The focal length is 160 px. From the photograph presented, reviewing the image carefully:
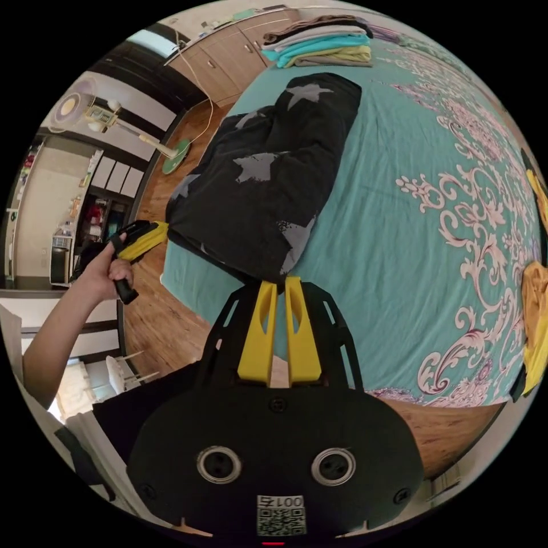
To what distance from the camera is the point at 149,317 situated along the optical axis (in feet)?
4.693

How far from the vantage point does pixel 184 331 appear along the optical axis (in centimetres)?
116.8

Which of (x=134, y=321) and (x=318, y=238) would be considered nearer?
(x=318, y=238)

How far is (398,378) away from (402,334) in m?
0.079

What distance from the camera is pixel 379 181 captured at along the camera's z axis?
0.709 feet

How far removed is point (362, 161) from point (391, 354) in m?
0.343

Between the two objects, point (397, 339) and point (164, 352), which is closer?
point (397, 339)

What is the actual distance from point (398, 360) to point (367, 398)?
23.2cm

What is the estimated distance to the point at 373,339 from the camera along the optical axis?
0.691 feet

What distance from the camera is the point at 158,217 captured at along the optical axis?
4.496 feet

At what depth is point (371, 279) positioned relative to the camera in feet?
0.717

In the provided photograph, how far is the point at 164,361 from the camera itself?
52.27 inches

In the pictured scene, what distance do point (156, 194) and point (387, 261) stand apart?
2.263 metres

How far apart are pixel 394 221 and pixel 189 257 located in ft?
1.383

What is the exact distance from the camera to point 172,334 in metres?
1.247

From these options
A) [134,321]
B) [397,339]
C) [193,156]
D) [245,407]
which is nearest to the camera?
[245,407]

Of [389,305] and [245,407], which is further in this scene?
[389,305]

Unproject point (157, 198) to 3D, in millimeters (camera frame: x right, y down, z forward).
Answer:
(-1395, -968, 1429)

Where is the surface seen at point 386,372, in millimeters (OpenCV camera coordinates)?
(178, 148, 196)

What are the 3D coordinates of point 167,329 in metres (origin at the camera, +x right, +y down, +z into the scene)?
(-1.029, 0.461, 1.275)

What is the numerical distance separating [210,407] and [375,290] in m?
0.247

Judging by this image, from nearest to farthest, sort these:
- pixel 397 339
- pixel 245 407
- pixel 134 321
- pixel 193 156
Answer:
1. pixel 245 407
2. pixel 397 339
3. pixel 193 156
4. pixel 134 321

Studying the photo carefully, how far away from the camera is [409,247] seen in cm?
19.8
